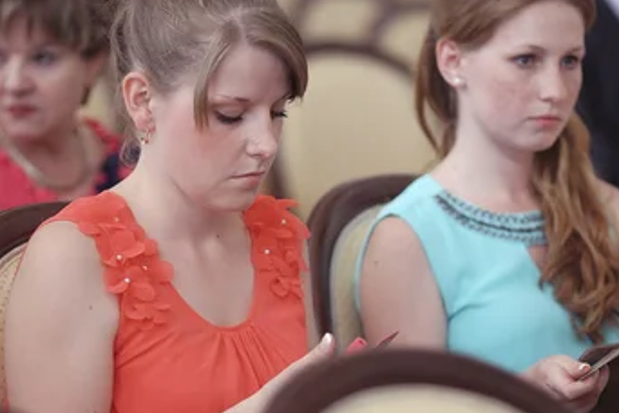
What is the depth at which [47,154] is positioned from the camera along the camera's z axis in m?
5.92

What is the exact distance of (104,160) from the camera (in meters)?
5.98

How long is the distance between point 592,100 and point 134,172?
340cm

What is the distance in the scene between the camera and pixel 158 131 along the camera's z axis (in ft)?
12.9

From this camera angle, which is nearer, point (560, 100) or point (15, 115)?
point (560, 100)

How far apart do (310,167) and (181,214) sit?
326 cm

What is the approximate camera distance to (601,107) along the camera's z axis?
24.1ft

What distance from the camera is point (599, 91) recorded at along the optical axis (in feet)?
24.3

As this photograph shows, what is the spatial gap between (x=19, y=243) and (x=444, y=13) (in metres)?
0.98

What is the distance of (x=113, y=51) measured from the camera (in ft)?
13.6

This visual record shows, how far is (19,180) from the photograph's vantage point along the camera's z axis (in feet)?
18.8

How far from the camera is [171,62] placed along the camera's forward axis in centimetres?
388

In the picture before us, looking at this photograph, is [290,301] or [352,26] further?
[352,26]

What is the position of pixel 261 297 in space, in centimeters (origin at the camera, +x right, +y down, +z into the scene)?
(-6, 12, 418)

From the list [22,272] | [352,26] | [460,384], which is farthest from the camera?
[352,26]

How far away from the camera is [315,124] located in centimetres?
733

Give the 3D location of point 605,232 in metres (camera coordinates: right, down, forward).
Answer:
(0.47, 0.04, 4.95)

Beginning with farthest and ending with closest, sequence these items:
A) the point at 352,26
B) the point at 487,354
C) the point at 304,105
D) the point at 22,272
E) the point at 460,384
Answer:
the point at 352,26, the point at 304,105, the point at 487,354, the point at 22,272, the point at 460,384

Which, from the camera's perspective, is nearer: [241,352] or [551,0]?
[241,352]

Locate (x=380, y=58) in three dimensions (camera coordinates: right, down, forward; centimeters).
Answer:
(17, -36, 758)

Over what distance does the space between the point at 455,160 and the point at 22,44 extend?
96 centimetres

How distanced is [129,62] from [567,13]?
1.02 m

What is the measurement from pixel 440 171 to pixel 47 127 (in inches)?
41.1
